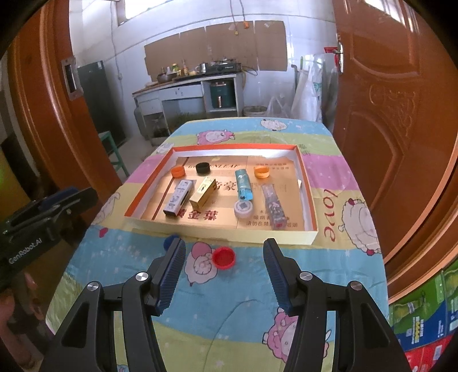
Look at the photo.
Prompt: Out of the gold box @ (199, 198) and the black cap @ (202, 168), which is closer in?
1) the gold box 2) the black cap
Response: 1)

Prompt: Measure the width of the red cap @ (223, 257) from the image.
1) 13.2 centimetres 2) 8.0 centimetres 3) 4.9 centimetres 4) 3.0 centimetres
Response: 4)

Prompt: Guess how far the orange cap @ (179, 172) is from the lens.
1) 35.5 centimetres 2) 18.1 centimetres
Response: 1)

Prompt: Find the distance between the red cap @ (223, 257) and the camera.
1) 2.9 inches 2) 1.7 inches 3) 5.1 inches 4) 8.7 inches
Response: 4)

